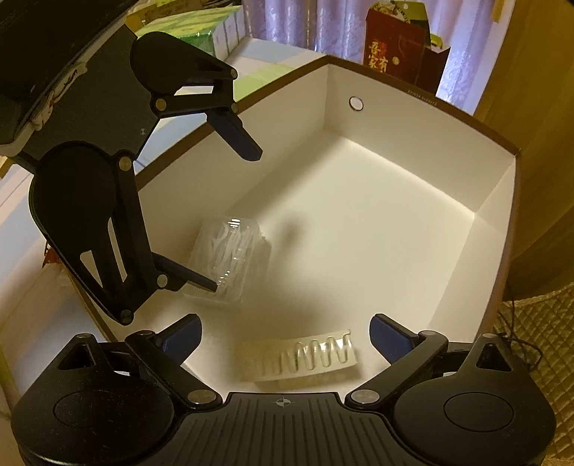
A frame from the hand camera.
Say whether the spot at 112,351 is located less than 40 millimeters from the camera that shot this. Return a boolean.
False
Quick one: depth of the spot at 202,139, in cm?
Somewhere near 21.0 centimeters.
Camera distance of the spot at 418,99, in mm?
Looks like 250 millimeters.
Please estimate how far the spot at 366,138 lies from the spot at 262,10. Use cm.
148.6 centimeters or so.
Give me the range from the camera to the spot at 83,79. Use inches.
3.3 inches.
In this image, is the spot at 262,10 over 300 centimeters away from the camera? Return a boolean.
False
